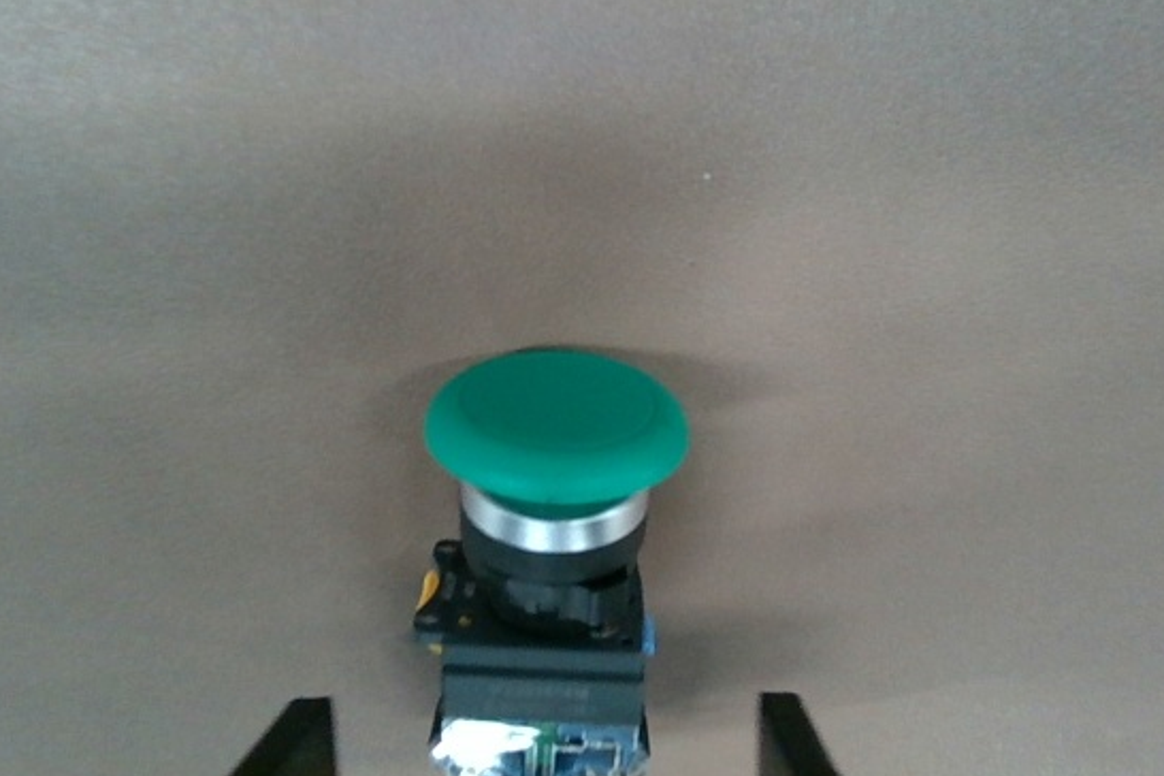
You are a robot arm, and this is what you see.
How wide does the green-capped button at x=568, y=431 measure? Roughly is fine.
Roughly 4 centimeters.

